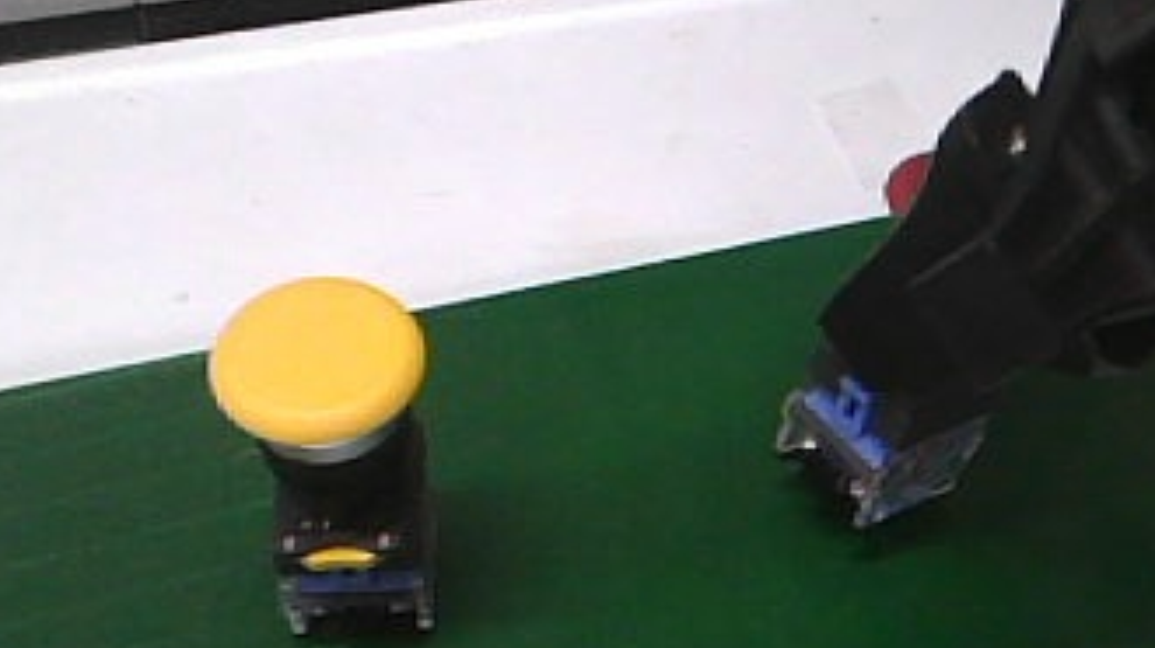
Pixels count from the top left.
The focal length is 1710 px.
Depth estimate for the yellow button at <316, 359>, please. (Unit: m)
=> 0.292
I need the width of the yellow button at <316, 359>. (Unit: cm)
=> 3.5
